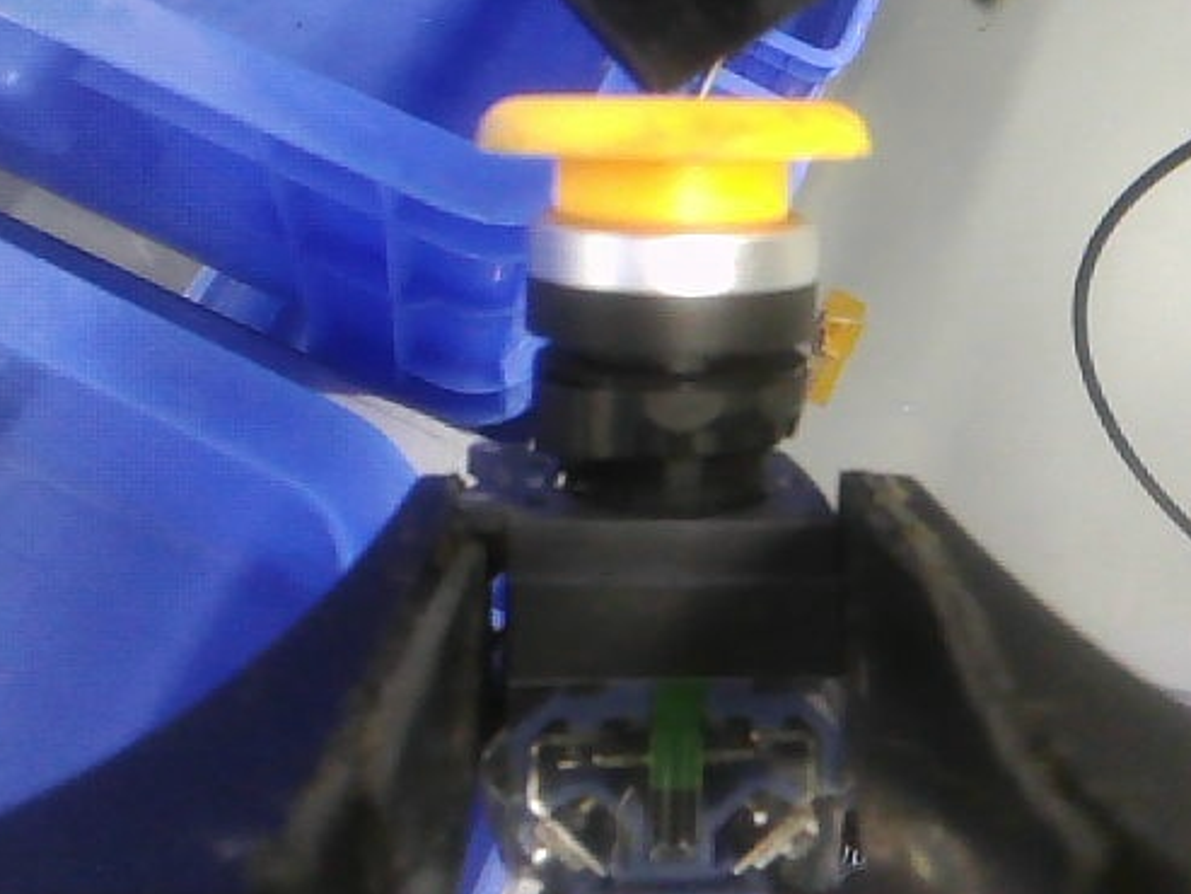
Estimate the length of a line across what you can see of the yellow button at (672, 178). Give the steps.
True span ≈ 1.2 cm
Endpoints: (672, 226), (674, 98)
Apparent span = √((674 − 672)² + (226 − 98)²) = 128 px
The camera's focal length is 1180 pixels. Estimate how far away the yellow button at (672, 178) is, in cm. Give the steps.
Distance = focal length × true span ÷ apparent span = 1180 × 1.2 ÷ 128 = 11.1 cm
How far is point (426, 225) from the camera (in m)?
0.23
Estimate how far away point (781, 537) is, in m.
0.11
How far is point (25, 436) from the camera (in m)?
0.32
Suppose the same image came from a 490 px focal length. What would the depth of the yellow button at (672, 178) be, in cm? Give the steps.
Distance = focal length × true span ÷ apparent span = 490 × 1.2 ÷ 128 = 4.6 cm
